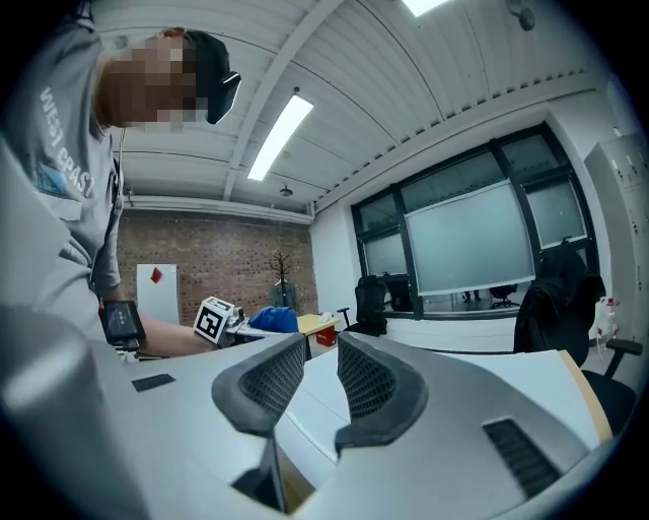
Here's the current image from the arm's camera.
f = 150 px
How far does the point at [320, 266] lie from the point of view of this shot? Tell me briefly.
Close to 329 cm.
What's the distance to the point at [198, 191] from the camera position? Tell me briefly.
Approximately 214 cm.
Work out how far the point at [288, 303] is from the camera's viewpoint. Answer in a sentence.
Its depth is about 276 cm.
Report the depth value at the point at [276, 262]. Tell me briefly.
Around 297 cm.
